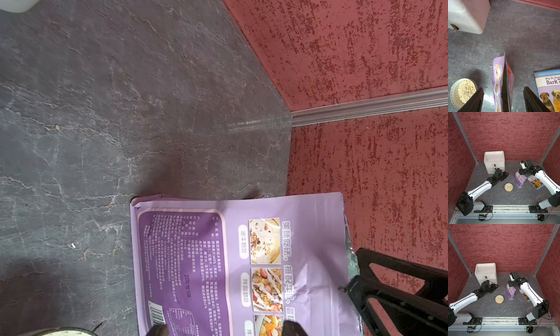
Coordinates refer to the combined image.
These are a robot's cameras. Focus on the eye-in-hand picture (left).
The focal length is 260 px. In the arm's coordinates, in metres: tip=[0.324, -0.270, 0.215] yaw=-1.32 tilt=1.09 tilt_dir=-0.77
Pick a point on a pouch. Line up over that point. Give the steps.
Pouch: pixel (239, 280)
Where the gripper would land: (6, 261)
Error right in the image ~ 0.132 m
Error up in the image ~ -0.028 m
Image right, in the arm's axes = (cos(yaw), sin(yaw)) = (cos(-1.32), sin(-1.32)) = (0.248, -0.969)
Image up, in the arm's axes = (-sin(yaw), cos(yaw)) = (0.969, 0.248)
Move = error right * image right + error up * image up = 0.132 * (0.248, -0.969) + (-0.028) * (0.969, 0.248) = (0.006, -0.135) m
Target = tip + move = (0.324, -0.270) + (0.006, -0.135) = (0.330, -0.405) m
Distance to move = sqrt(0.006**2 + (-0.135)**2) = 0.135 m
Lined up before moving (within 0.02 m)? 0.135 >= 0.02, so no
